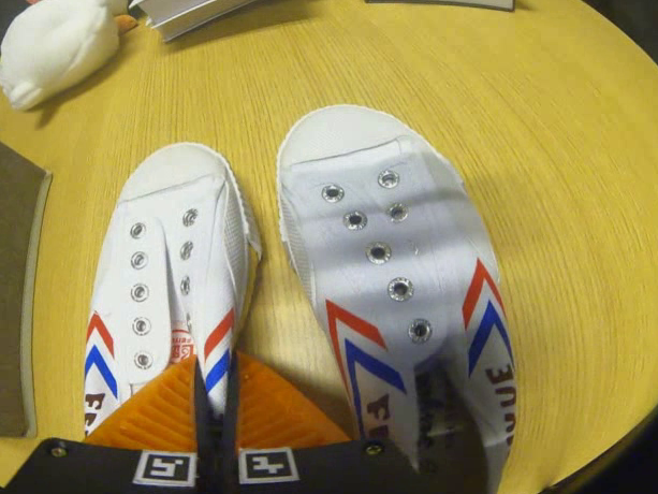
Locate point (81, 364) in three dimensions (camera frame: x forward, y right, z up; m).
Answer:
(0.187, -0.162, -0.100)

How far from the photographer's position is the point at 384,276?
0.463ft

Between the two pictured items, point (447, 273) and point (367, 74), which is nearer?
point (447, 273)

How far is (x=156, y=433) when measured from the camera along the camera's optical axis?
82mm

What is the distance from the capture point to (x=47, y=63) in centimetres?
23.0

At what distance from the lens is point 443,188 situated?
153mm

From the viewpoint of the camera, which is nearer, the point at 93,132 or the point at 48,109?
the point at 93,132

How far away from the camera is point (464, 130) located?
20.9 centimetres

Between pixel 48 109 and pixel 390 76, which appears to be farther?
pixel 48 109

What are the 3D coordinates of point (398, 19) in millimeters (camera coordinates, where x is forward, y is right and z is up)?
(251, 83, 224)

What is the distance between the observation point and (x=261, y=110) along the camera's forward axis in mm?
236

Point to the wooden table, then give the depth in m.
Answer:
[485, 101], 0.213 m

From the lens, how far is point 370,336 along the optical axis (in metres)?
0.133

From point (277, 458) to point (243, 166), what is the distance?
19.8 centimetres

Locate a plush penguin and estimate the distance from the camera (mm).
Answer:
[61,25], 217 mm

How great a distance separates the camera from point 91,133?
26.2 centimetres

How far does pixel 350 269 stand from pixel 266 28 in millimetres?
278

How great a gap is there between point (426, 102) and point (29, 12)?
0.437m

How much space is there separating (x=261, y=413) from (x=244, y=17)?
0.377 m
